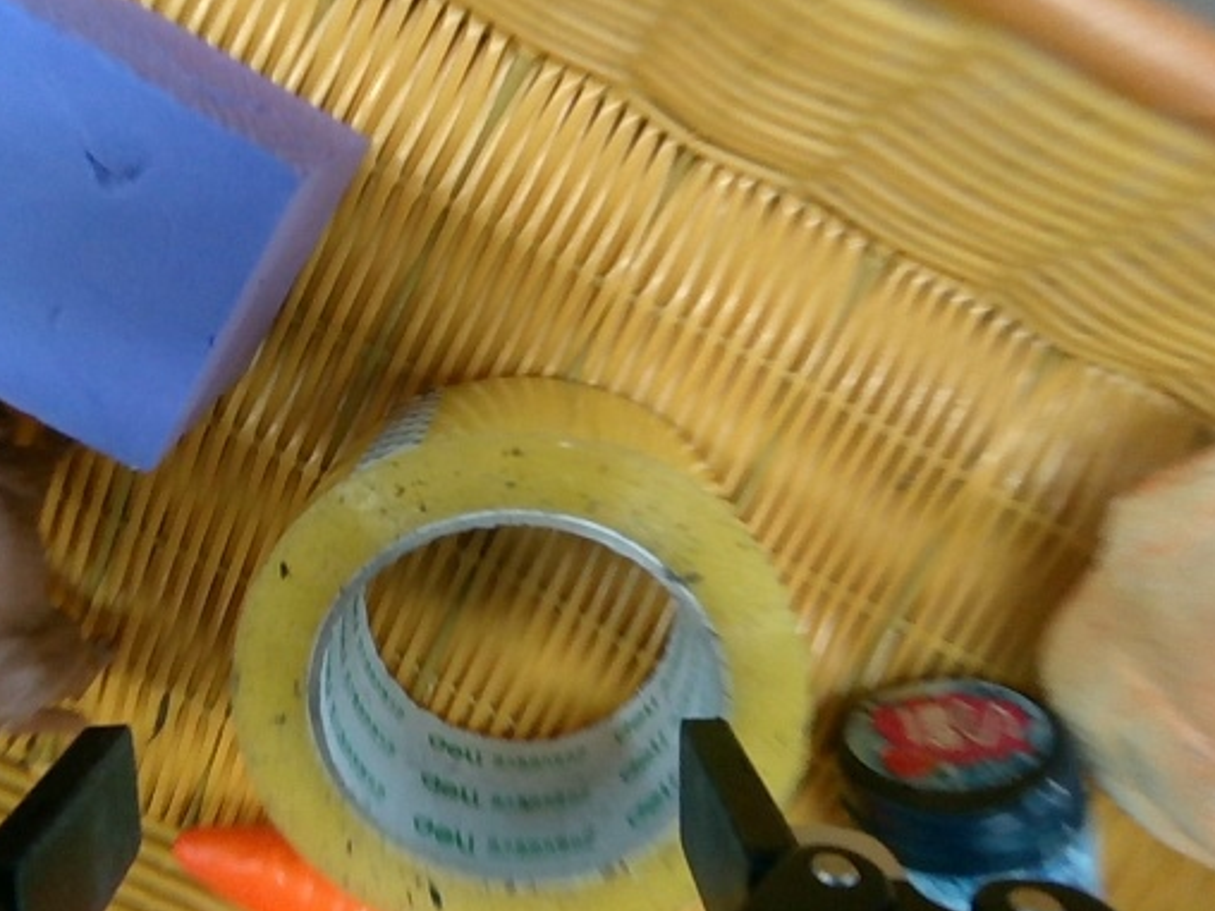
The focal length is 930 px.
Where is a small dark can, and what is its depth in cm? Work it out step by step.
Pixel: (957, 766)
Edges: (851, 817), (1071, 749)
Size in pixels = √((1071 - 851)² + (817 - 749)²) = 230 px
True size ≈ 4.6 cm
Distance = focal length × true size / size in pixels = 930 × 4.6 / 230 = 18.6 cm
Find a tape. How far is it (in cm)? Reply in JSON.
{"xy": [520, 668], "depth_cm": 21.9}
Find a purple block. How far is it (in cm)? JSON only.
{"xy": [96, 216], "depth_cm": 14.3}
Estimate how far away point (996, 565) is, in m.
0.21
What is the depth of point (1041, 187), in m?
0.15
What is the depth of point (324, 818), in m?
0.18
